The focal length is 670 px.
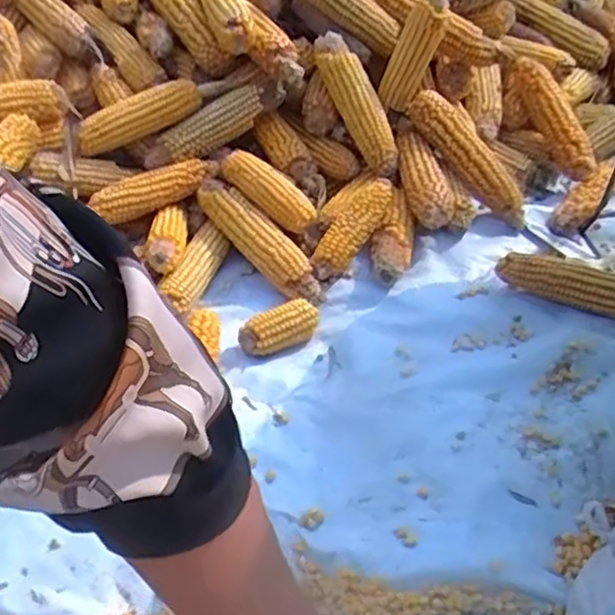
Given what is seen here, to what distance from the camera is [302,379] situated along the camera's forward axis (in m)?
0.73

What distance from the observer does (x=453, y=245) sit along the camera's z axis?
2.734ft

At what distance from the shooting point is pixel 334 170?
2.871ft

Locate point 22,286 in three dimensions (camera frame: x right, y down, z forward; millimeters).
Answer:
(-98, -7, 229)

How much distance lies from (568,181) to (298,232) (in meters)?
0.39

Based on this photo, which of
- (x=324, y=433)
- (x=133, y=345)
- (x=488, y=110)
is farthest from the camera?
(x=488, y=110)

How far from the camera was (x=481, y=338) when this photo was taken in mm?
731

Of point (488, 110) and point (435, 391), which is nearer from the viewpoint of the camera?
point (435, 391)

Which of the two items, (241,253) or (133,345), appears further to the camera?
(241,253)

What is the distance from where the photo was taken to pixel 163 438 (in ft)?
0.88

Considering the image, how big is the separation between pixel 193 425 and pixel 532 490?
404mm

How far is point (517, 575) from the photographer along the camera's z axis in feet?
1.73

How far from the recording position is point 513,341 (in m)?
0.73

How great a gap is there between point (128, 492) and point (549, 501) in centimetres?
42.1

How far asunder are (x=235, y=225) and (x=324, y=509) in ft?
1.19

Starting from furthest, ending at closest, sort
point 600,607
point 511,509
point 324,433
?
1. point 324,433
2. point 511,509
3. point 600,607

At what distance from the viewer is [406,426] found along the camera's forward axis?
64.6 cm

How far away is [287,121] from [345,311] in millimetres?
293

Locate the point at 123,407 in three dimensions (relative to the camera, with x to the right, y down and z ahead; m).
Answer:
(-0.070, 0.038, 0.253)

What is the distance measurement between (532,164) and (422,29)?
24.4 cm

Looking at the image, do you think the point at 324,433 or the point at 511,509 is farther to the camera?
the point at 324,433

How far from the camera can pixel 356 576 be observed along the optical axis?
1.822ft

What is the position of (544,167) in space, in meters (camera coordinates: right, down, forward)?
(0.325, -0.192, 0.946)
